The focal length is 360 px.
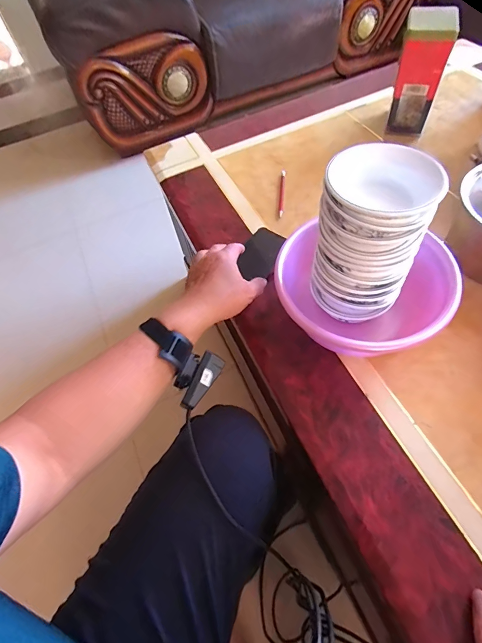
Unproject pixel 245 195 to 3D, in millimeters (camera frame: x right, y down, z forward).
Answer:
(9, -246, 699)

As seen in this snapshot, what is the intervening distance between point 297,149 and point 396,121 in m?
0.212

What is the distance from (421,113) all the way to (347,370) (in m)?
0.594

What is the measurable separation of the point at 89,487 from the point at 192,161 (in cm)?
65.1

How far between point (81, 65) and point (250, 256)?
1261mm

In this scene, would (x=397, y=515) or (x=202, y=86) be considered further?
(x=202, y=86)

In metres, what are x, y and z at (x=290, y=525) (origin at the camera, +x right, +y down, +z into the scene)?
(0.113, 0.461, 0.822)

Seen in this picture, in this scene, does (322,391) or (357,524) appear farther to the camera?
(322,391)

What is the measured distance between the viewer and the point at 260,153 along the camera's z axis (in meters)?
0.765

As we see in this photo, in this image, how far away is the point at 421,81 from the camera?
68.6cm

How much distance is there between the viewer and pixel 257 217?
66.6 cm

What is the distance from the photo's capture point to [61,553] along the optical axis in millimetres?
437

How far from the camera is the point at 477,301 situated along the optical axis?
0.512 meters

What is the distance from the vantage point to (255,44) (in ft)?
5.012

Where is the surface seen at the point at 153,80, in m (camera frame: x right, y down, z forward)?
(-0.359, -0.992, 1.461)

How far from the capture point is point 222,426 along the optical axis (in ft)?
1.497

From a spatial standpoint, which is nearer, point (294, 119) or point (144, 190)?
point (294, 119)

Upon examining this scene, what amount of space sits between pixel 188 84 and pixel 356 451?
1667 mm

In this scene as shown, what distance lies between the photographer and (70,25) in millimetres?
1241

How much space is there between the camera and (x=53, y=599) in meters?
0.433

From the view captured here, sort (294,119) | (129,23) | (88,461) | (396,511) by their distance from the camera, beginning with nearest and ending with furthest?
1. (88,461)
2. (396,511)
3. (294,119)
4. (129,23)

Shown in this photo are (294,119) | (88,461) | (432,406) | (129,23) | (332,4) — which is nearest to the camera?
(88,461)

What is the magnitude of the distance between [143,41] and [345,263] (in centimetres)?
142.6
